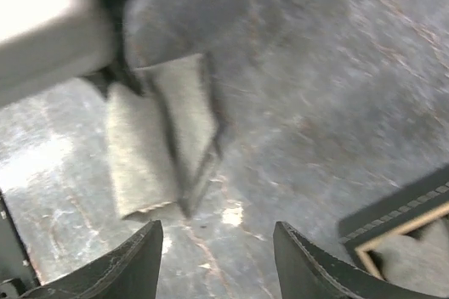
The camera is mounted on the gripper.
fingers to the grey cloth at pixel <161, 131> how far
(in m)
approximately 0.095m

